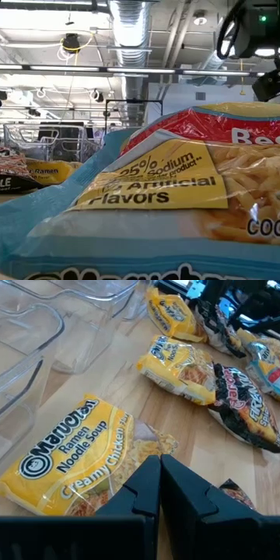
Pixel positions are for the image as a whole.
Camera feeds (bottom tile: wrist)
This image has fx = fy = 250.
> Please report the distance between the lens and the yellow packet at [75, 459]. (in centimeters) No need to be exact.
20 centimetres.
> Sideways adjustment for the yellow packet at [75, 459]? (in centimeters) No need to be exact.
Left: 6 centimetres.
